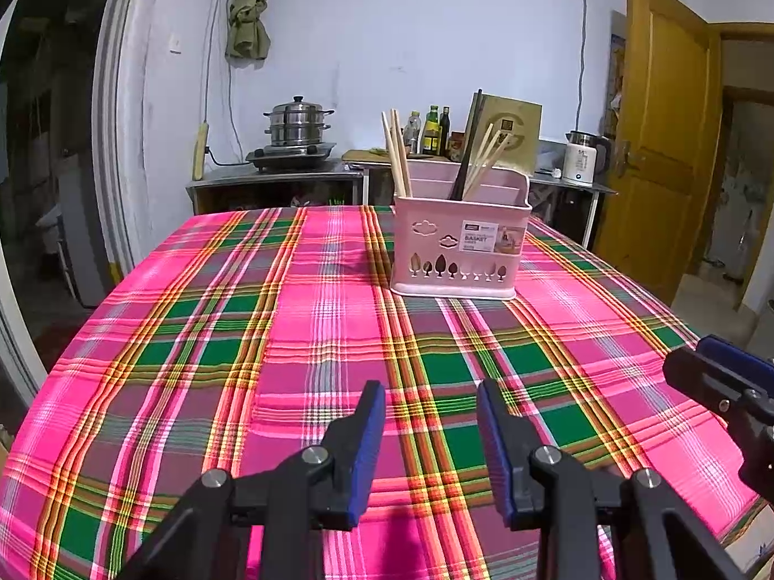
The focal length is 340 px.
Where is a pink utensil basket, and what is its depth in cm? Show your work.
Position in the image: (454, 248)
Edge pixels: (394, 226), (524, 233)
Span in the image = √((524 - 394)² + (233 - 226)²) = 130 px
True span ≈ 13.8 cm
Depth = focal length · true span / span in the image = 340 · 13.8 / 130 = 36.1 cm
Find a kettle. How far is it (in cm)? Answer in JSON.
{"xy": [580, 155], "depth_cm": 125.9}
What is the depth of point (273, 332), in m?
0.294
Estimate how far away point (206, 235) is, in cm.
50.0
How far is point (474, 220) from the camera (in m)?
0.344
